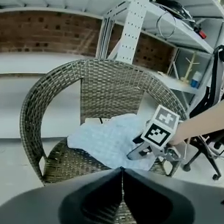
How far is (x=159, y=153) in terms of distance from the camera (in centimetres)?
28.6

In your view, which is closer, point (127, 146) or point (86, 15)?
point (127, 146)

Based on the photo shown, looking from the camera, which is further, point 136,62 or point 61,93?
point 136,62

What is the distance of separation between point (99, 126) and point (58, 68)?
263 mm

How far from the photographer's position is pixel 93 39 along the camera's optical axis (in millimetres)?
999

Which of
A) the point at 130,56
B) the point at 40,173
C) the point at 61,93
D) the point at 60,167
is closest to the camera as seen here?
the point at 40,173

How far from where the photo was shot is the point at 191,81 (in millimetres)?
967

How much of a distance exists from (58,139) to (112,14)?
1.095 m

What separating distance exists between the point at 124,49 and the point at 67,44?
72.8 centimetres

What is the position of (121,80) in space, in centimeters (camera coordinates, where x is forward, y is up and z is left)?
(46.9, 14.0, -4.2)

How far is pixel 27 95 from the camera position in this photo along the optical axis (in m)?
0.271

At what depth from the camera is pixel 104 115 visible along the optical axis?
504 millimetres

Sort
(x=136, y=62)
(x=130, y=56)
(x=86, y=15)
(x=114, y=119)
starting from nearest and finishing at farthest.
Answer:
1. (x=114, y=119)
2. (x=130, y=56)
3. (x=86, y=15)
4. (x=136, y=62)

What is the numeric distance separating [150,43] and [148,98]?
76.0 centimetres

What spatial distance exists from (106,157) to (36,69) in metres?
0.517

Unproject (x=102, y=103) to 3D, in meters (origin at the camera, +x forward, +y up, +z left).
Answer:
(0.483, 0.037, 0.044)

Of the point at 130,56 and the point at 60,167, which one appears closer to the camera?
the point at 60,167

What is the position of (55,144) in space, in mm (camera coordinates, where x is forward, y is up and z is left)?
(797, -252, 446)

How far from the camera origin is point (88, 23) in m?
0.899

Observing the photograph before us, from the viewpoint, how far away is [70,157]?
1.143ft

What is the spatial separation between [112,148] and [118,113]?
0.195 m

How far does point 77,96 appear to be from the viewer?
112.4 cm

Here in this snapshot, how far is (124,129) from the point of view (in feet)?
1.437
